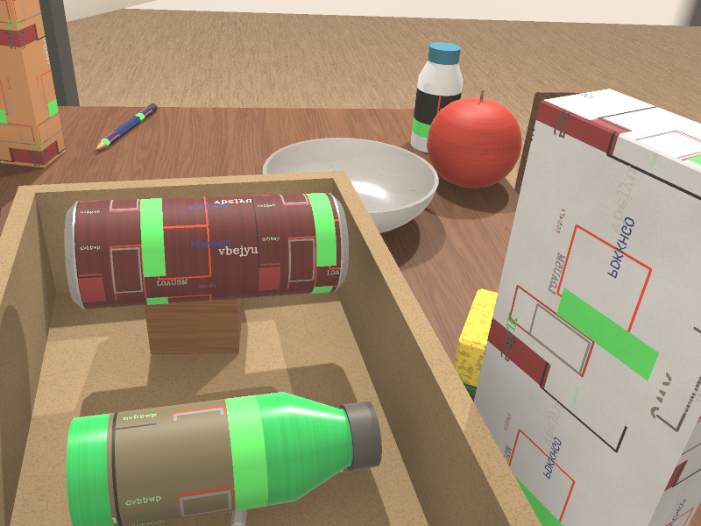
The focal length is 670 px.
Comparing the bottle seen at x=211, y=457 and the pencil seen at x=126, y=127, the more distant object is the pencil.
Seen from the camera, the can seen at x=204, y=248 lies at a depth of 31.8 cm.
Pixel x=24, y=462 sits 31.8 cm from the camera.
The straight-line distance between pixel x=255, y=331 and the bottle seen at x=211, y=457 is 14.2 cm.
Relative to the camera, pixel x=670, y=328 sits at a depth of 21.4 cm.
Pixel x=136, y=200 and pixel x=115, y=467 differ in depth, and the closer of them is pixel x=115, y=467.
